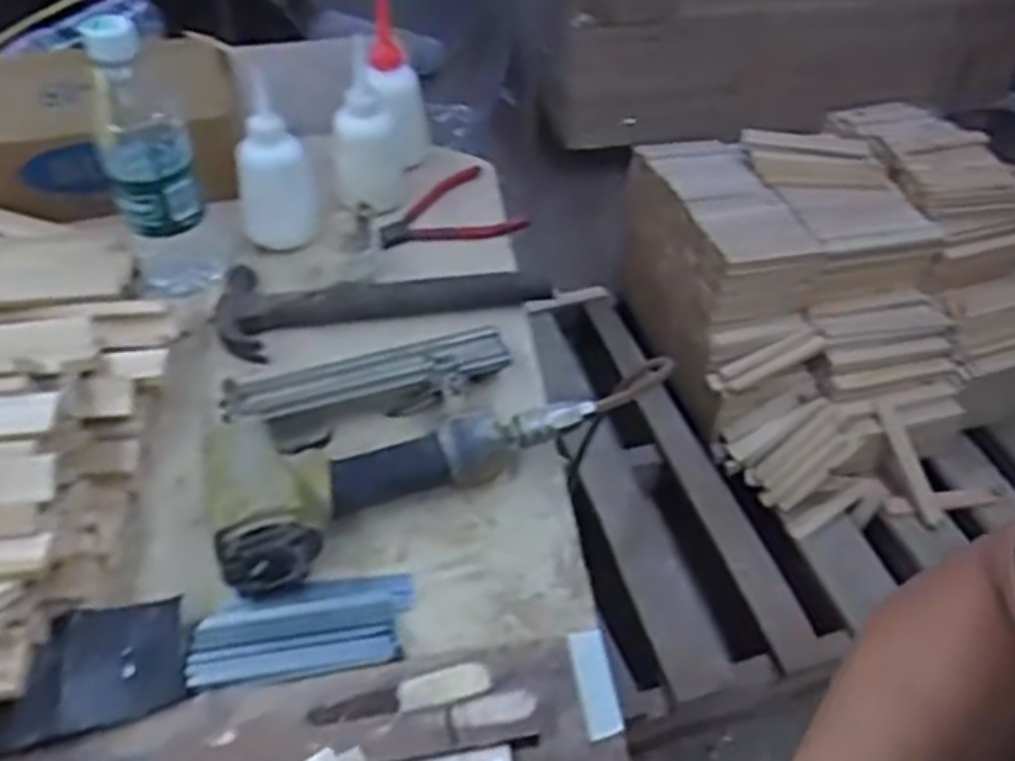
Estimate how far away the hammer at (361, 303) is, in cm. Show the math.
Edge pixels: (225, 286), (551, 295)
Actual span parallel to the image plane ≈ 26.9 cm
Apparent span = √((551 - 225)² + (295 - 286)²) = 326 px
Focal length ≈ 890 px
Depth = focal length · actual span / apparent span = 890 · 26.9 / 326 = 73.4 cm
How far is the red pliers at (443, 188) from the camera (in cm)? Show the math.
Edge pixels: (379, 236), (530, 222)
Actual span parallel to the image plane ≈ 14.5 cm
Apparent span = √((530 - 379)² + (236 - 222)²) = 152 px
Depth = focal length · actual span / apparent span = 890 · 14.5 / 152 = 84.9 cm
